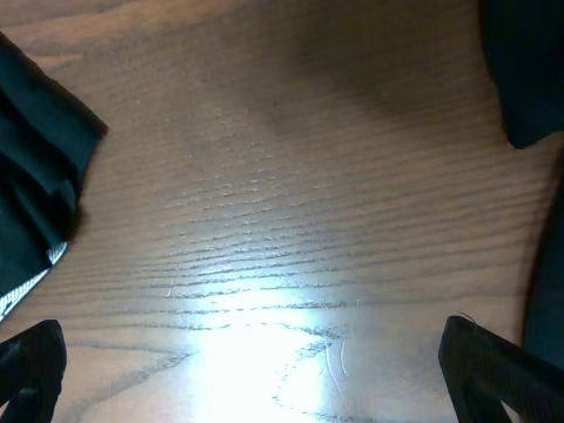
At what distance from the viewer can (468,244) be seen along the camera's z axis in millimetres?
196

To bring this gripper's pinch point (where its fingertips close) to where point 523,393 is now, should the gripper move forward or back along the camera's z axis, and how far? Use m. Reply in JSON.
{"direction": "back", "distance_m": 0.023}

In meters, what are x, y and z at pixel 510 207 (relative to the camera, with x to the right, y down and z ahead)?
(0.108, -0.002, 0.191)

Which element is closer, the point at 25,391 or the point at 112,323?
the point at 25,391

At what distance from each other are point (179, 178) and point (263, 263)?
67mm

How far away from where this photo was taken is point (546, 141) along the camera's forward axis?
18.4 cm

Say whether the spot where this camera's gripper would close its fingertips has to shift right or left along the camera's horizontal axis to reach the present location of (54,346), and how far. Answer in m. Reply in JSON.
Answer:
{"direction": "left", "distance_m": 0.046}

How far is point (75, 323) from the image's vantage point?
0.757 ft

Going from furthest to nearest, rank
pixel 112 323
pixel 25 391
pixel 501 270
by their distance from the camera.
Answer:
pixel 112 323, pixel 501 270, pixel 25 391

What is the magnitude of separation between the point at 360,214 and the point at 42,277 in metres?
0.198

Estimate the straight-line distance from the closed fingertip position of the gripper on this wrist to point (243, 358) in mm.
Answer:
136

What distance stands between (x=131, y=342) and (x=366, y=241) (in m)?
0.153

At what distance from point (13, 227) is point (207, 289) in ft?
0.428

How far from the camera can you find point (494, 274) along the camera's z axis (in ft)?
0.644

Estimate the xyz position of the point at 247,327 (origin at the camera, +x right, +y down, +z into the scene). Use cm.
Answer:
(-2.0, 6.6, 21.7)

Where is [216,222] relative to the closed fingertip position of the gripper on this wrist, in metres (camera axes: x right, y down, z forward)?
(-0.028, -0.028, 0.115)

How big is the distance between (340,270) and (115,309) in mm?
137

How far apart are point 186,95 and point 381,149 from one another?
4.15 inches

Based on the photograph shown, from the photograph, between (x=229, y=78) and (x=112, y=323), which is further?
(x=112, y=323)

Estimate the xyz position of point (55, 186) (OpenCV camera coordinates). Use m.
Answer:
(-0.136, -0.015, 0.218)

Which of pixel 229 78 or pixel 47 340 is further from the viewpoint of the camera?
pixel 229 78

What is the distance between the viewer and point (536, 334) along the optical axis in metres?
0.193

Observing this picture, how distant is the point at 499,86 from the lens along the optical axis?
17.7cm

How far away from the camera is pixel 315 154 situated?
198mm

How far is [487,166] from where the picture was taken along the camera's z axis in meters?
0.189

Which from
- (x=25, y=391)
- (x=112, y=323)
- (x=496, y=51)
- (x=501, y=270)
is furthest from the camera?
(x=112, y=323)

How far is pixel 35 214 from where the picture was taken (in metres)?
0.222
